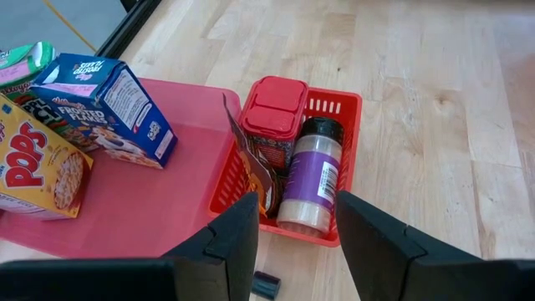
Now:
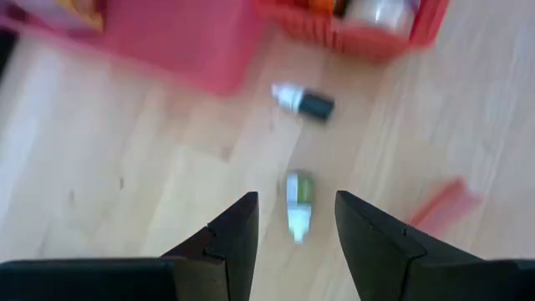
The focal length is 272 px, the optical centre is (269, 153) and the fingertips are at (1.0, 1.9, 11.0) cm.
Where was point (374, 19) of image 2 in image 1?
[299, 220]
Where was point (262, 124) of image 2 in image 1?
out of view
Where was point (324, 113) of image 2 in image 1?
[272, 295]
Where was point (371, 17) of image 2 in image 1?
[296, 218]
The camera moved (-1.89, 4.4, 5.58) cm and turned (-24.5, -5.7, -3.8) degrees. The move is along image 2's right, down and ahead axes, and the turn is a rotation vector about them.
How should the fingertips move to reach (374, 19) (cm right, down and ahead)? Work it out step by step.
In image 1: (299, 220)
Lens distortion: small
With the camera's turn undone = (299, 220) rotated by (24.5, 5.7, 3.8) degrees = (326, 105)
Parallax in y = 105 - 19 = 86 px
Pixels from centre = 105 - 153 = -48 px
Depth = (focal length · move down - pixels from centre · move ahead) / parallax = (272 · 4.4 - (-48) · 5.58) / 86 = (1196.8 - (-267.84)) / 86 = 1464.64 / 86 = 17.0 cm
Right of the camera = (x - centre x) · depth / focal length = (374 - 269) · 17.0 / 272 = 6.6 cm
Down from the camera = (y - centre y) · depth / focal length = (19 - 153) · 17.0 / 272 = -8.4 cm
Offset = (right, down, depth) - fingertips = (6.6, -8.4, 17.0) - (1.0, 1.9, 11.0) = (5.6, -10.3, 6.0) cm
Would closing now pinch that exact spot? no
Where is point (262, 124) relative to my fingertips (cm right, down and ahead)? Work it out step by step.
In image 1: out of view, so can't triangulate
Depth ≈ 22.2 cm
Right of the camera = (x - centre x) · depth / focal length = (262 - 269) · 22.2 / 272 = -0.6 cm
Down from the camera = (y - centre y) · depth / focal length = (124 - 153) · 22.2 / 272 = -2.4 cm
Offset = (right, down, depth) - fingertips = (-0.6, -2.4, 22.2) - (1.0, 1.9, 11.0) = (-1.6, -4.3, 11.2) cm
Would closing now pinch that exact spot? no
